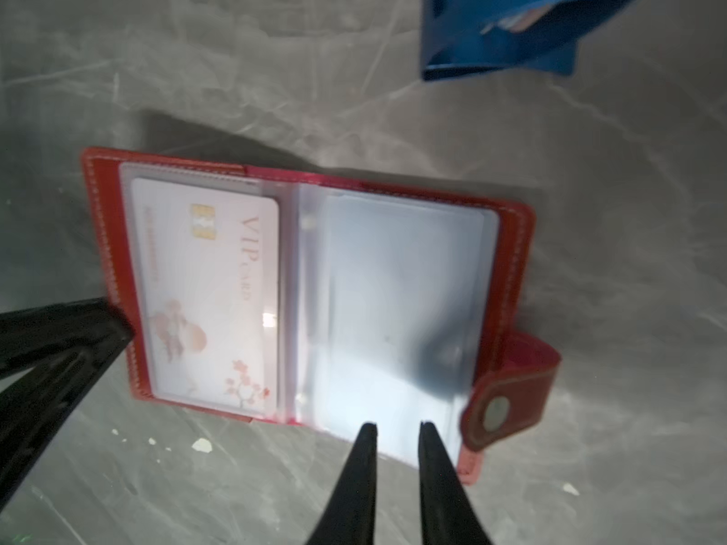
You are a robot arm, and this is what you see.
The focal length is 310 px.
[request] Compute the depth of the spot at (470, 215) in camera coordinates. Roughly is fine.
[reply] 9 cm
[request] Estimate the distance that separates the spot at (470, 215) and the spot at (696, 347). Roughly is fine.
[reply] 8 cm
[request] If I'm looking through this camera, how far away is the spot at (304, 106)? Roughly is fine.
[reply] 11 cm
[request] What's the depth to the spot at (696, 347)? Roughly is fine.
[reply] 9 cm
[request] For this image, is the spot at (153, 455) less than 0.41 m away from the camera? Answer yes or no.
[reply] yes
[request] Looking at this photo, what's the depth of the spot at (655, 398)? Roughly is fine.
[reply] 10 cm
